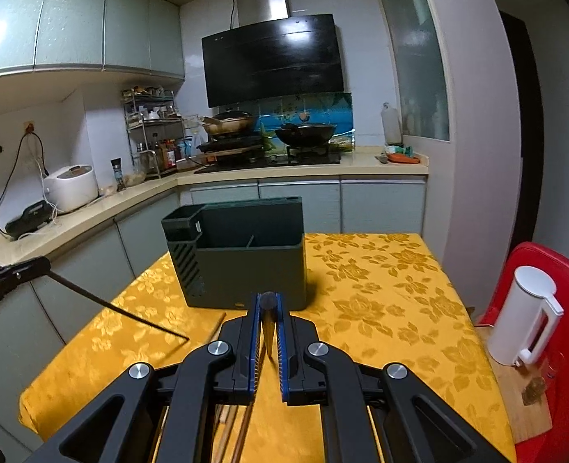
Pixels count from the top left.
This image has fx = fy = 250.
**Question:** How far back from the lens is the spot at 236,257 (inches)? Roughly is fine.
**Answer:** 14 inches.

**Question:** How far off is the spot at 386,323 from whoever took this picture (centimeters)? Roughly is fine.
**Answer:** Roughly 33 centimeters.

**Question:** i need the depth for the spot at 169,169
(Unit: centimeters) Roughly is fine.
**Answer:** Roughly 140 centimeters.

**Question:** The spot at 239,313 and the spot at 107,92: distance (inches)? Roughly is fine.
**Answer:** About 58 inches apart.

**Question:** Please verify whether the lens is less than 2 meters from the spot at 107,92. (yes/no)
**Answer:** yes

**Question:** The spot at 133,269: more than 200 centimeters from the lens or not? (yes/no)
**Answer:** no

